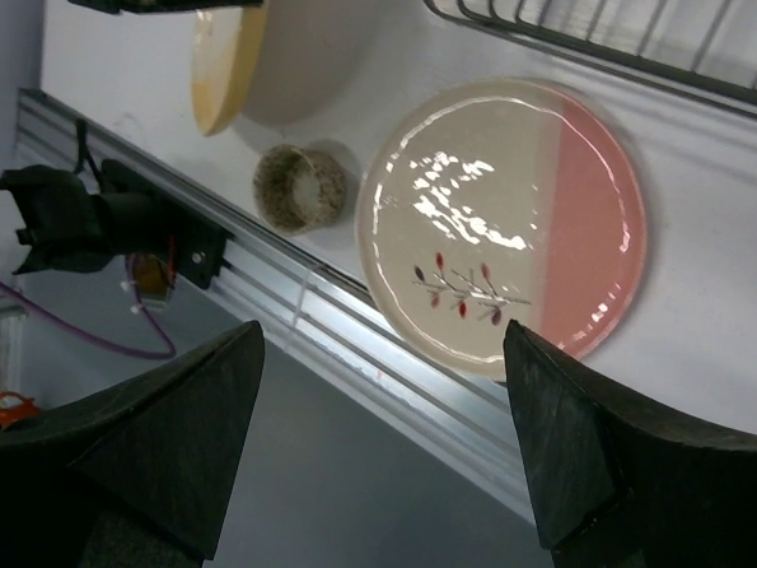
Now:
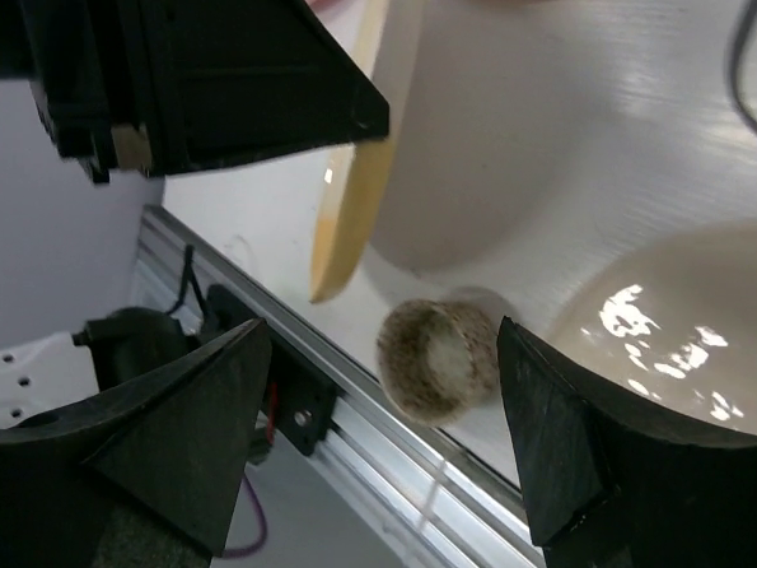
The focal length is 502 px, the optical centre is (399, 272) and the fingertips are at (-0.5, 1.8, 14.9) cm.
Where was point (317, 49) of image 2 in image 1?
out of view
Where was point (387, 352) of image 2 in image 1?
[261, 188]
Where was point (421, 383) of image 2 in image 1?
[289, 214]
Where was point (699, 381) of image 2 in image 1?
[467, 201]
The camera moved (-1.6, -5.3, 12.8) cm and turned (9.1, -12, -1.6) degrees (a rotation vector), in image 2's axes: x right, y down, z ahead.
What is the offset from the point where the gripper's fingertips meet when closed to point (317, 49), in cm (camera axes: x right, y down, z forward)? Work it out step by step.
Same point in image 1: out of view, so can't triangulate
Estimated depth ≈ 15.0 cm
Right of the camera = (x - centre x) × depth / focal length = (317 - 399) × 15.0 / 502 = -2.5 cm
Down from the camera = (y - centre y) × depth / focal length = (49 - 272) × 15.0 / 502 = -6.7 cm
Offset = (right, down, depth) - fingertips = (-2.5, -6.7, 15.0) - (-0.5, 1.8, 14.9) = (-2.0, -8.5, 0.1) cm
If I closed now, would that point be between the fingertips? no
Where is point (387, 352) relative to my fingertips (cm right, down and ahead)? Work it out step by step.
Same point in image 1: (261, 188)
Lens distortion: small
With the camera's turn undone = (261, 188) rotated by (-9.1, 12, 1.6) degrees = (372, 268)
Disparity in y = 268 - 352 = -84 px
Pixels from centre = 268 - 272 = -4 px
Depth = (focal length × move down - pixels from centre × move ahead) / disparity = (502 × (-5.3) - (-4) × 12.8) / (-84) = (-2660.6 - (-51.2)) / (-84) = -2609.4 / (-84) = 31.1 cm
Right of the camera = (x - centre x) × depth / focal length = (387 - 399) × 31.1 / 502 = -0.7 cm
Down from the camera = (y - centre y) × depth / focal length = (352 - 272) × 31.1 / 502 = 5.0 cm
Offset = (right, down, depth) - fingertips = (-0.7, 5.0, 31.1) - (-0.5, 1.8, 14.9) = (-0.2, 3.2, 16.2) cm
If I closed now, would that point be between the fingertips? no
